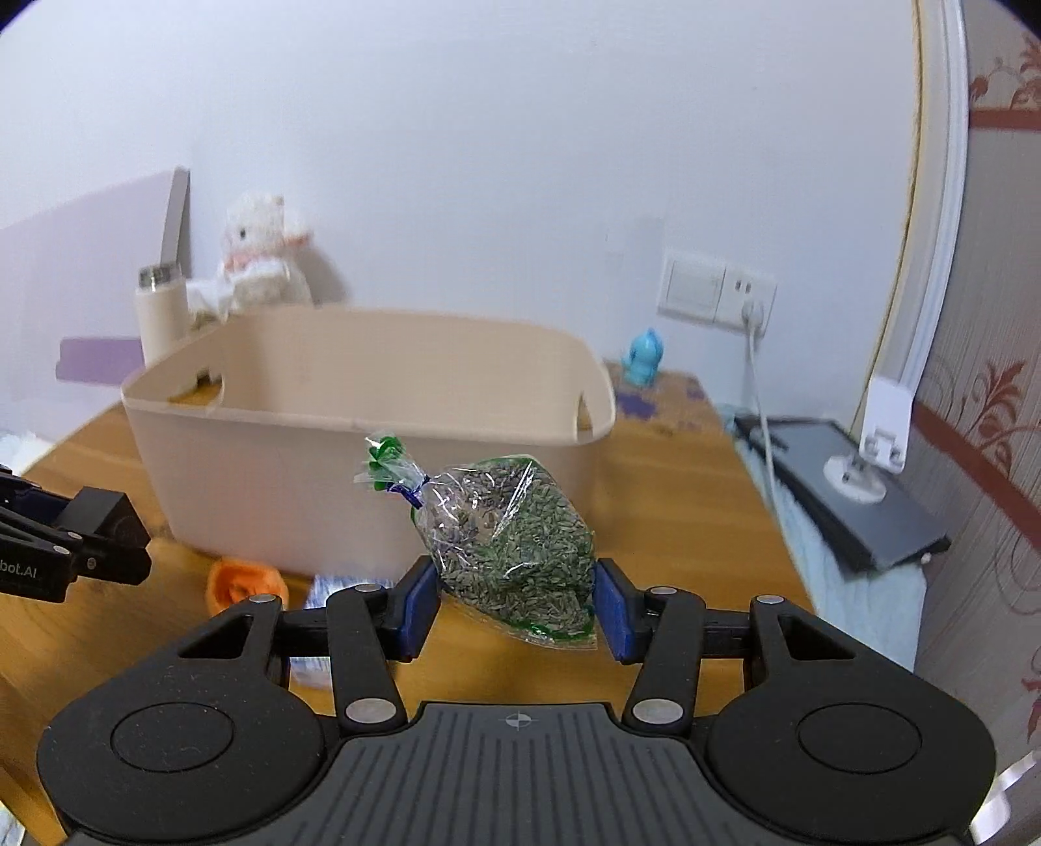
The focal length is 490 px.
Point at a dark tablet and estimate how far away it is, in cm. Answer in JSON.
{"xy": [868, 528], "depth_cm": 46.3}
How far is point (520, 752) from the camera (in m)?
0.050
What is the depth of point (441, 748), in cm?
5.0
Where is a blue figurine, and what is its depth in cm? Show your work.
Position in the image: (645, 365)
Edges: (631, 384), (656, 333)
Apparent size = √((656 − 631)² + (384 − 333)²) = 57 px
Real size ≈ 7.7 cm
Distance from the camera = focal length × real size / apparent size = 490 × 7.7 / 57 = 66.2 cm
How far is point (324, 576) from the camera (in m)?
0.265
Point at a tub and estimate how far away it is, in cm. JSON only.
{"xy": [293, 477], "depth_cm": 22.5}
